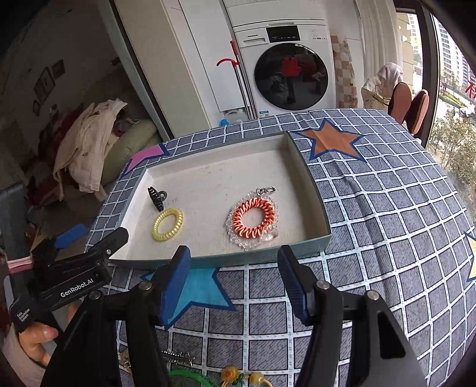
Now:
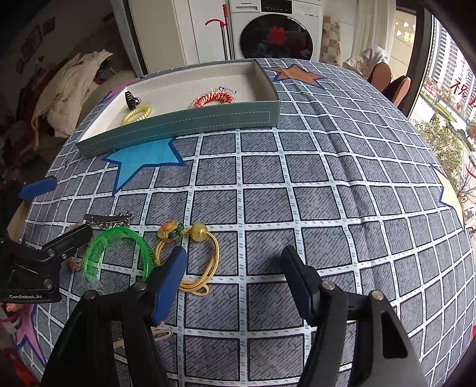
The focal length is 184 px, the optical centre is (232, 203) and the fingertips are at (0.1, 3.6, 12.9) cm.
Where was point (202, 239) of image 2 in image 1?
[260, 382]
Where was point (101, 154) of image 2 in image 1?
[138, 269]
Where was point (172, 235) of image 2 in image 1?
[235, 383]
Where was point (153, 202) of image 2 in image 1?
[211, 347]
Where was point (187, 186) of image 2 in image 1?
[241, 335]
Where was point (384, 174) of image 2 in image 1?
[421, 282]
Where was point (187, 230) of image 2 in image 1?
[247, 374]
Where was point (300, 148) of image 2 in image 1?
[347, 282]
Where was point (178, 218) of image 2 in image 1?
[237, 363]
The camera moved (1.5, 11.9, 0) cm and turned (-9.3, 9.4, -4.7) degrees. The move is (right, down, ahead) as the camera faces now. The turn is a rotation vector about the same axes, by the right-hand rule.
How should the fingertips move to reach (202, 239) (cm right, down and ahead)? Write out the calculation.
Same point in image 1: (260, 382)
Lens distortion: too large to triangulate
Depth by eye ≈ 13.1 cm
Right of the camera ≈ -2.2 cm
Down from the camera ≈ 2.7 cm
Offset = (right, down, depth) - fingertips = (-2.2, 2.7, 13.1) - (0.1, 3.6, 12.9) = (-2.3, -0.9, 0.2) cm
Between the fingers? maybe
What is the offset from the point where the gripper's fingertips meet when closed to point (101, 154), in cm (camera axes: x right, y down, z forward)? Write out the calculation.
Same point in image 1: (138, 269)
Lens distortion: too large to triangulate
Depth by eye ≈ 21.3 cm
Right of the camera ≈ -19.6 cm
Down from the camera ≈ -7.2 cm
Offset = (right, down, depth) - fingertips = (-19.6, -7.2, 21.3) - (0.1, 3.6, 12.9) = (-19.7, -10.8, 8.4) cm
Between the fingers? no
